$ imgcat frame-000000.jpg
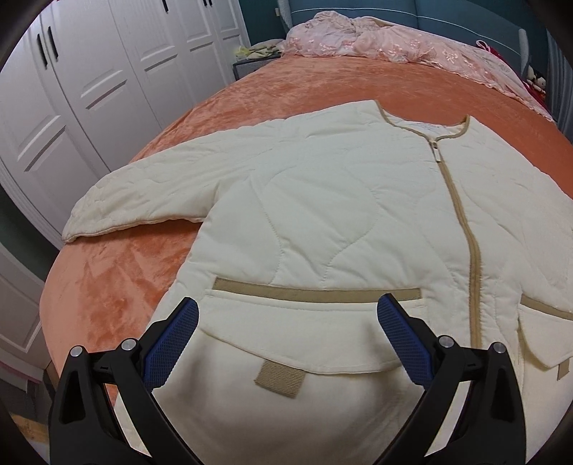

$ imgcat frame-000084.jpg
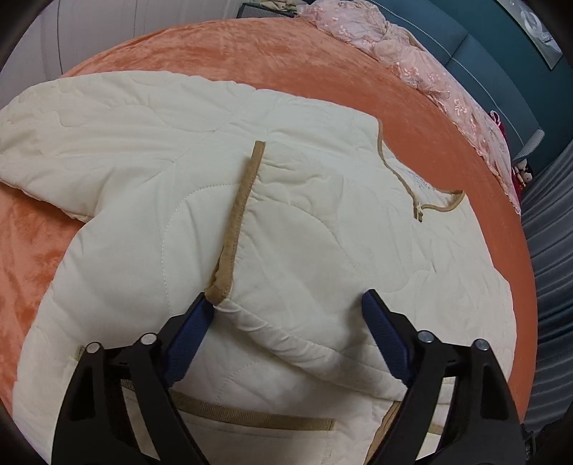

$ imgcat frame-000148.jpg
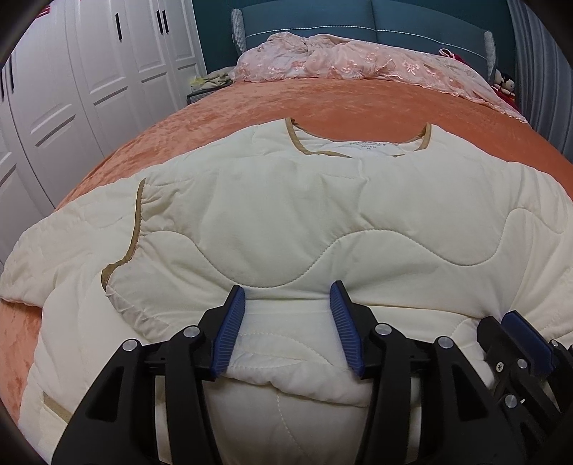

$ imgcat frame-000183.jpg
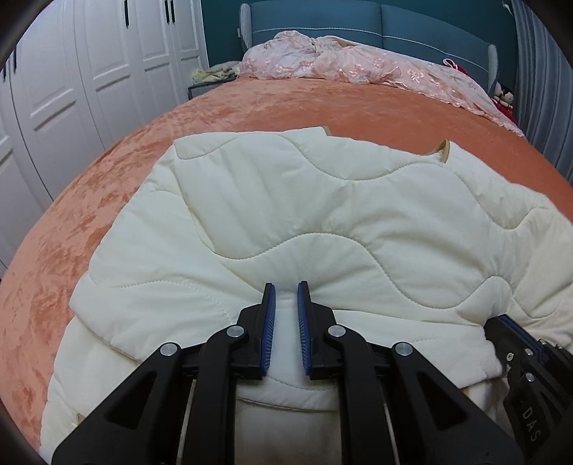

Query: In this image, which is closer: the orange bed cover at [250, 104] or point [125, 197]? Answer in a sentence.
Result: Point [125, 197] is closer to the camera.
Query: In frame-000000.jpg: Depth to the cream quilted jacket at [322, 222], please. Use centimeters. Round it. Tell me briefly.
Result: 18 cm, roughly.
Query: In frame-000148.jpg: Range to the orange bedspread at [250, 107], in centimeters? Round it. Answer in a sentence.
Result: I'd say 48 cm.
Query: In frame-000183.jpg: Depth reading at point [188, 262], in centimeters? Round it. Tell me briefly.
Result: About 12 cm from the camera.
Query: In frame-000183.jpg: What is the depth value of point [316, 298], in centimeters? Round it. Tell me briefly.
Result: About 11 cm from the camera.
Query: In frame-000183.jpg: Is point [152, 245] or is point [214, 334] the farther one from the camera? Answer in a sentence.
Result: Point [152, 245] is the farther one.
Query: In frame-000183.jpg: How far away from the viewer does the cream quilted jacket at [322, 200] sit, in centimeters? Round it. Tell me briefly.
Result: 13 cm from the camera.
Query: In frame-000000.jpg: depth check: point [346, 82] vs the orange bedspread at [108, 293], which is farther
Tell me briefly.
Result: Point [346, 82].
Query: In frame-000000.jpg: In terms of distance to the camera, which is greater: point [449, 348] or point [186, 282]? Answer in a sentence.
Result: Point [186, 282] is more distant.
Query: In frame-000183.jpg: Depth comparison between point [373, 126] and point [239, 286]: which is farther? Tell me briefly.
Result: Point [373, 126].
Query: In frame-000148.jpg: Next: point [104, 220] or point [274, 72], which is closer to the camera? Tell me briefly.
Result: Point [104, 220], by the look of it.
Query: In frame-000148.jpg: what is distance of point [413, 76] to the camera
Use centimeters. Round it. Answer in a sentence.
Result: Its depth is about 73 cm.
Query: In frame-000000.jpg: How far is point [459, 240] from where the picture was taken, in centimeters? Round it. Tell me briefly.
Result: Maybe 15 cm.
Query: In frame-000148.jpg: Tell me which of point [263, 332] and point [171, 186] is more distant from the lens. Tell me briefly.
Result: Looks like point [171, 186].
